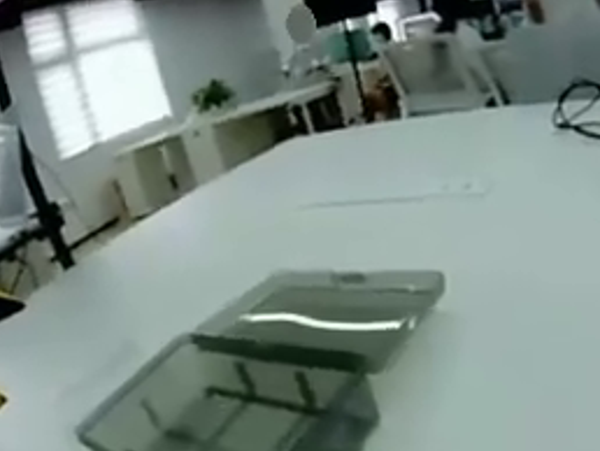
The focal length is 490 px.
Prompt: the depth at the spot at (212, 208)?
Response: 37.4 in

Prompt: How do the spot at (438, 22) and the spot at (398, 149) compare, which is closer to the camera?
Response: The spot at (398, 149)

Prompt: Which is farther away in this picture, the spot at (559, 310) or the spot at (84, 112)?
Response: The spot at (84, 112)

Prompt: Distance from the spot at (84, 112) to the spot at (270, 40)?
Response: 113.0 in

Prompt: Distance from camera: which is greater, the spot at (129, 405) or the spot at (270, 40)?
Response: The spot at (270, 40)

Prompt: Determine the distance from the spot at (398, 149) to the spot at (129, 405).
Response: 29.2 in

